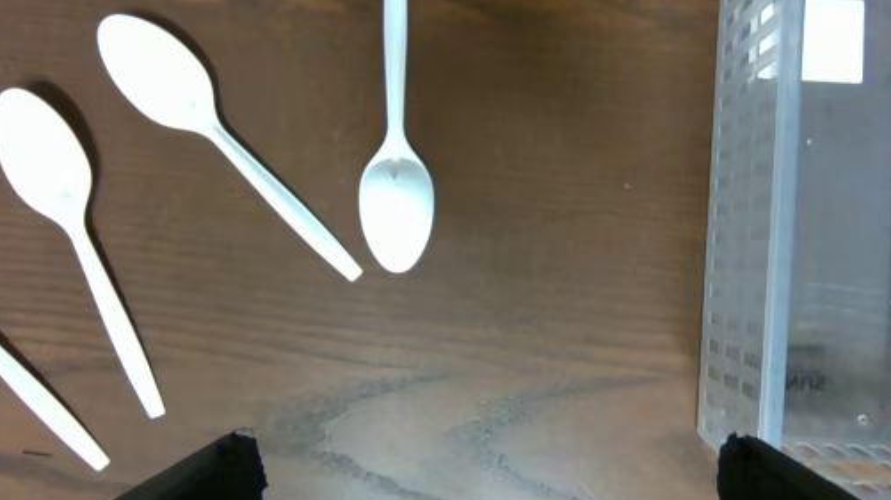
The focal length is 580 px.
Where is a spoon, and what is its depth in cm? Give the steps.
Pixel: (157, 73)
Edge pixels: (104, 20), (358, 274)
Size in the image = √((358 - 104)² + (274 - 20)²) = 359 px
Physical size ≈ 17.4 cm
Distance = focal length · physical size / size in the image = 580 · 17.4 / 359 = 28.1 cm
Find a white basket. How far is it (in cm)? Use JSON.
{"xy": [877, 330], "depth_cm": 30.7}
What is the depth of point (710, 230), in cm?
30.1
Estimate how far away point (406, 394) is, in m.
0.296
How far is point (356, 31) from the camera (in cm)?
29.2
